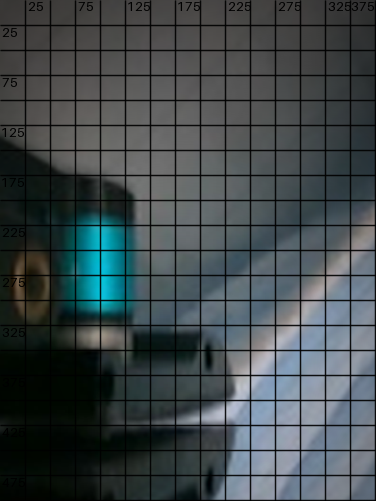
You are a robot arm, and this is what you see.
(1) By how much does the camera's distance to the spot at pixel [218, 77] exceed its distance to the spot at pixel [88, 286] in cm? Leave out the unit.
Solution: 5.2
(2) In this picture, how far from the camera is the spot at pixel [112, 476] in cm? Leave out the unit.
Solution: 7.7
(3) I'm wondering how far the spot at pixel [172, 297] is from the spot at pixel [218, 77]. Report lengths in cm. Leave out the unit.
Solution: 3.6
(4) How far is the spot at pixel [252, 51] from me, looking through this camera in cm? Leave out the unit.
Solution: 13.5
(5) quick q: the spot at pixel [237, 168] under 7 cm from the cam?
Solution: no
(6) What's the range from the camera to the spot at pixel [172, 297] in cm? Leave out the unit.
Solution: 12.7
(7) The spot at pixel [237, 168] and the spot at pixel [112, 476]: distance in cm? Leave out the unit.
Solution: 7.2
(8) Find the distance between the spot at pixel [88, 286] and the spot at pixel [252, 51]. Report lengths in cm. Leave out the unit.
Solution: 6.8
